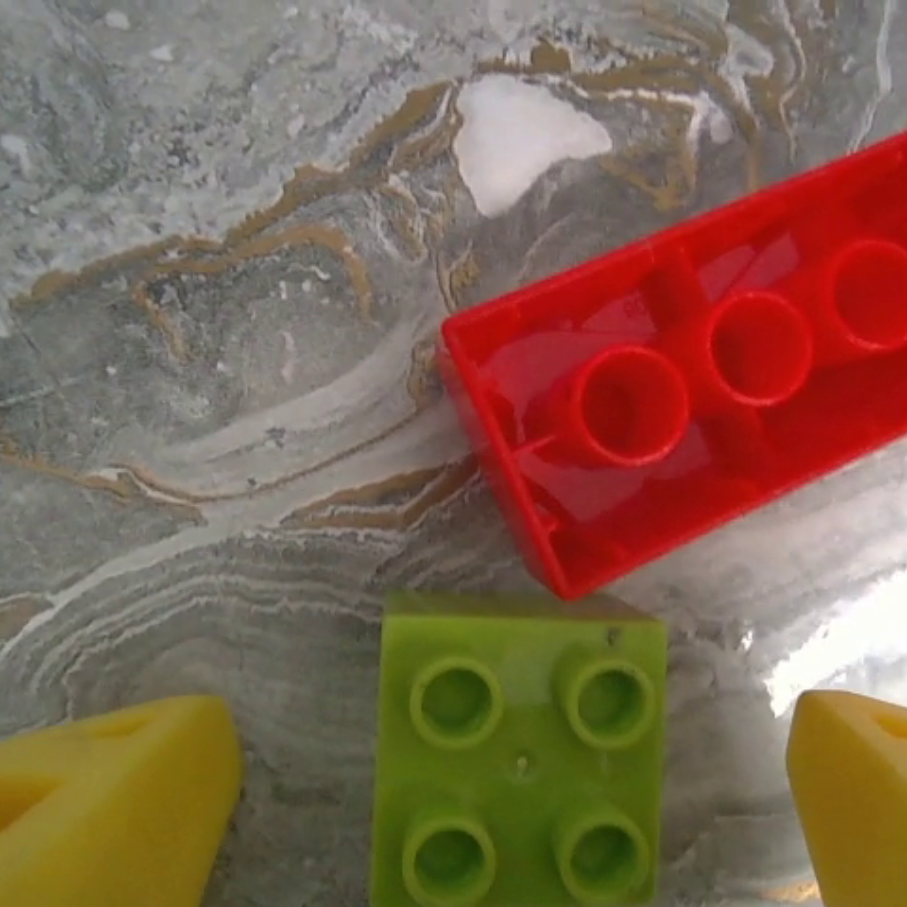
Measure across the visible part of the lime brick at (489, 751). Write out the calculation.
Actual size ≈ 3.1 cm
Endpoints: (378, 747), (661, 758)
Apparent size = sqrt((661 - 378)^2 + (758 - 747)^2) = 283 px
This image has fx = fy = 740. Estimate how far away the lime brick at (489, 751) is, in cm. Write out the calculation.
Distance = focal length * actual size / apparent size = 740 * 3.1 / 283 = 8.1 cm
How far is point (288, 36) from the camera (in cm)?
9.8
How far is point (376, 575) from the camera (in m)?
0.097
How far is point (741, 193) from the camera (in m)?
0.106
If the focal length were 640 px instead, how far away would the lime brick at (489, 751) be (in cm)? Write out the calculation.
Distance = focal length * actual size / apparent size = 640 * 3.1 / 283 = 7.0 cm
